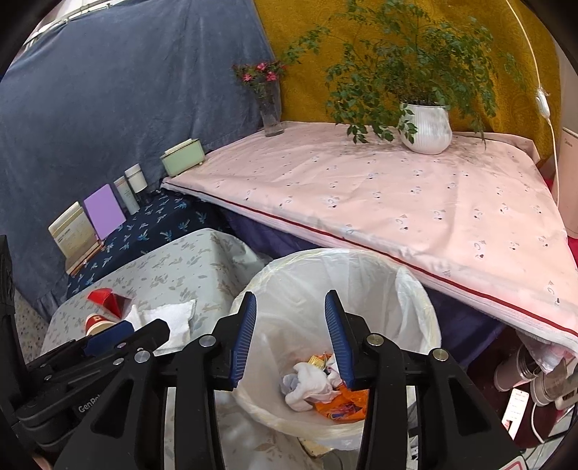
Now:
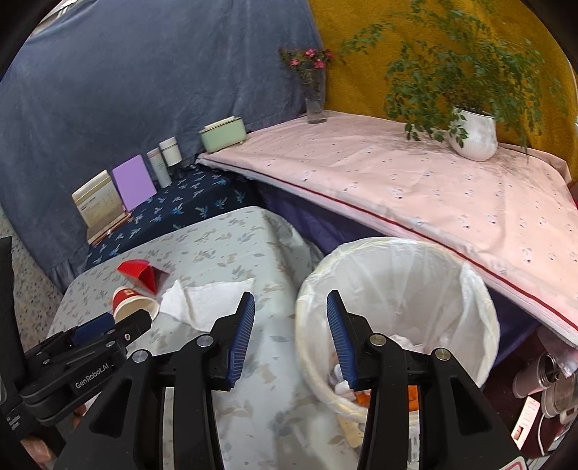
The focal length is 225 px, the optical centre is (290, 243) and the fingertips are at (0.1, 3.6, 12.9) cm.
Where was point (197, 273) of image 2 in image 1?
[153, 297]
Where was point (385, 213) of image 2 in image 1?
[317, 224]
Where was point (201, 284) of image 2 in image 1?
[154, 307]
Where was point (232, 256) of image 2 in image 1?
[180, 280]
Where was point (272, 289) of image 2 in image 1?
[211, 308]
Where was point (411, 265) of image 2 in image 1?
[348, 274]
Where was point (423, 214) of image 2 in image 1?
[355, 220]
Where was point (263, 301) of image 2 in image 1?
[202, 320]
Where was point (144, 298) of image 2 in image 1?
[108, 322]
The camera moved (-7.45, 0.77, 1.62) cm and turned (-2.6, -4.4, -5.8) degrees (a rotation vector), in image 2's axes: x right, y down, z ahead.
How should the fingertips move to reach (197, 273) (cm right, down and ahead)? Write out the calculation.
In image 1: (153, 297)
Lens distortion: too large to triangulate
Depth by eye: about 34.5 cm
Right of the camera: about -15.3 cm
Down from the camera: about 5.0 cm
Offset = (right, down, depth) - fingertips = (-15.3, 5.0, 34.5) - (0.1, 3.6, 12.9) = (-15.4, 1.4, 21.6) cm
Is that point where the fingertips would close? no
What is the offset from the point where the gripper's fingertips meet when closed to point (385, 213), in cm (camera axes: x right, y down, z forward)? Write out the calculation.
In image 1: (317, 224)
Lens distortion: too large to triangulate
Depth by eye: about 31.6 cm
Right of the camera: about 14.4 cm
Down from the camera: about -4.5 cm
Offset = (right, down, depth) - fingertips = (14.4, -4.5, 31.6) - (0.1, 3.6, 12.9) = (14.3, -8.1, 18.7) cm
Is that point where the fingertips would close? no
